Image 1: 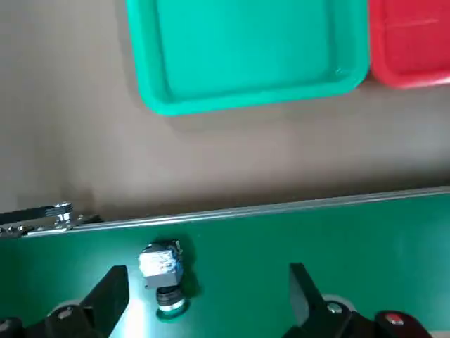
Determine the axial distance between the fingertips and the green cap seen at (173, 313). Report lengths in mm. 126 mm.
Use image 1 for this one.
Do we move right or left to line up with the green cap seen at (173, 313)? Left.
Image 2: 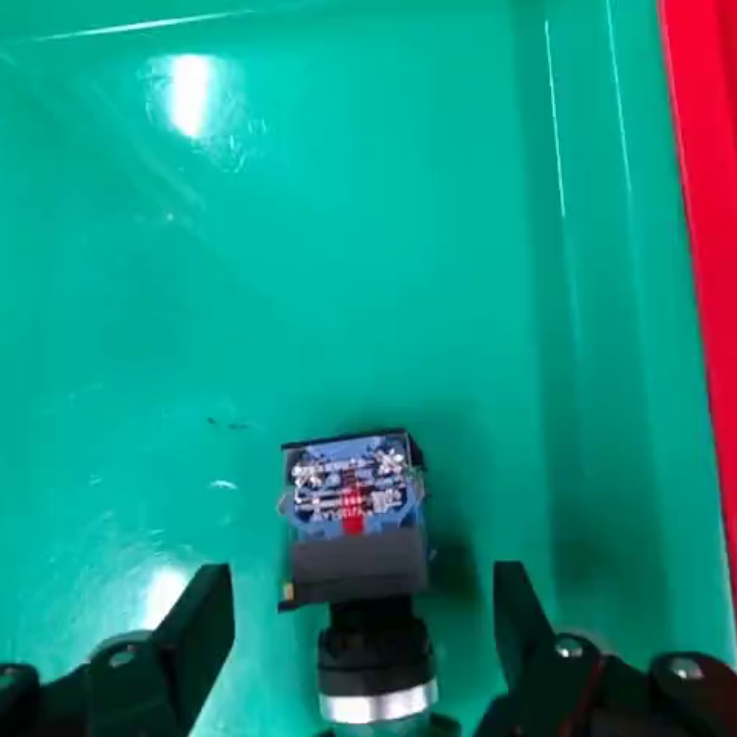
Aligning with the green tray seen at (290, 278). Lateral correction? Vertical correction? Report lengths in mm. 26 mm to the left / 80 mm up.
